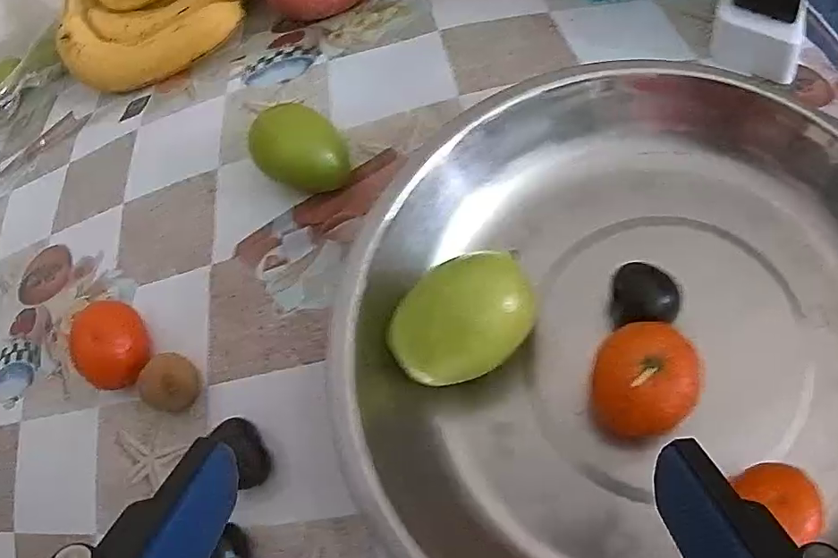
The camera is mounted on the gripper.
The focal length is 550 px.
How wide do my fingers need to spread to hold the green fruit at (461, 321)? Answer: 2.0 in
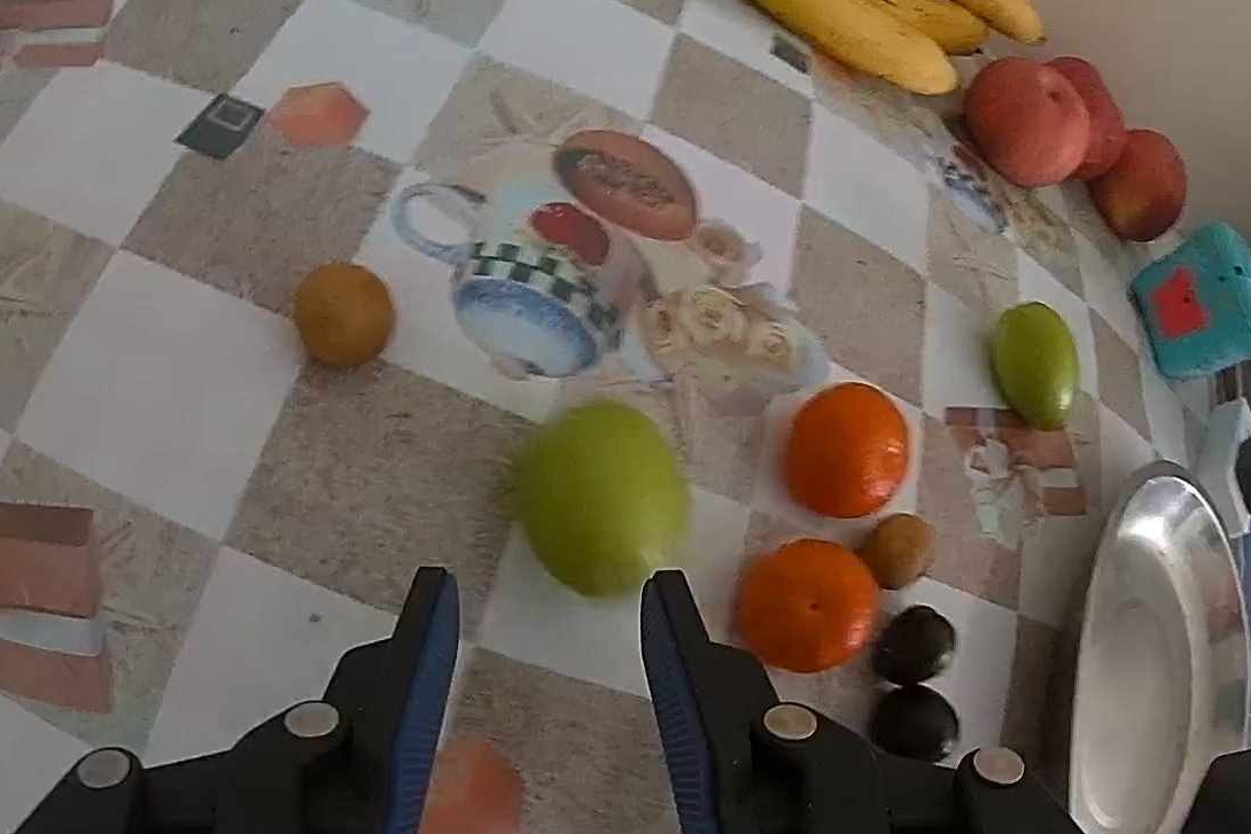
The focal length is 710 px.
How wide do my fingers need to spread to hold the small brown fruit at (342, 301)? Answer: 1.0 in
